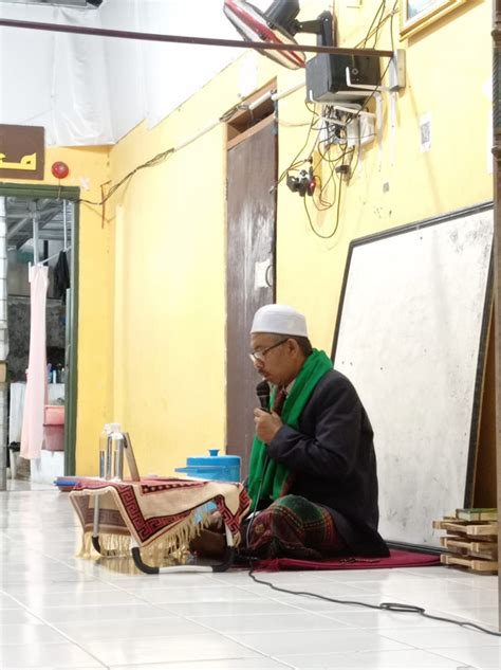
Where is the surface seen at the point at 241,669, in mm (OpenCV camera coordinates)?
(-19, 702, 2631)

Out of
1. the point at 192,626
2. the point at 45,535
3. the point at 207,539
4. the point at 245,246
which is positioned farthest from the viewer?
the point at 245,246

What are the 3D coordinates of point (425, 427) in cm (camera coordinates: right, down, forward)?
(73, 38, 521)

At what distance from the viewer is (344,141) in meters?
6.28

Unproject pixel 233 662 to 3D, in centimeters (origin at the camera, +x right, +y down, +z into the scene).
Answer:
(-4, 71, 272)

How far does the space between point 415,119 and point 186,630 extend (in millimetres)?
3145

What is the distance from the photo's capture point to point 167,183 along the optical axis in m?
9.50

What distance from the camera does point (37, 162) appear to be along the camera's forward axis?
10.8 m

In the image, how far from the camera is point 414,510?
5.25 m

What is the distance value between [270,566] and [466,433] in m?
0.95

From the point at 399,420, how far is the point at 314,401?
81 cm

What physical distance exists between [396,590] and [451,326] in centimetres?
141

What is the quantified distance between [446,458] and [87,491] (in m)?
1.45

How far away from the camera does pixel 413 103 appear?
567 centimetres

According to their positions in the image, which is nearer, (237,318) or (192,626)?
(192,626)

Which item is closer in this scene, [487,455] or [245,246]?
[487,455]

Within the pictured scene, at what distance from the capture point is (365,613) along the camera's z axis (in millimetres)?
3484

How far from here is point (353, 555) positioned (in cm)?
480

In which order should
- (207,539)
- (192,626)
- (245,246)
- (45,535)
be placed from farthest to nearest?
(245,246) → (45,535) → (207,539) → (192,626)

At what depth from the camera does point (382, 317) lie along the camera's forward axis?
5.65 m

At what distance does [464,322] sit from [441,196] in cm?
67

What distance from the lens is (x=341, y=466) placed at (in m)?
4.60

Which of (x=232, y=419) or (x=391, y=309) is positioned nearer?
(x=391, y=309)
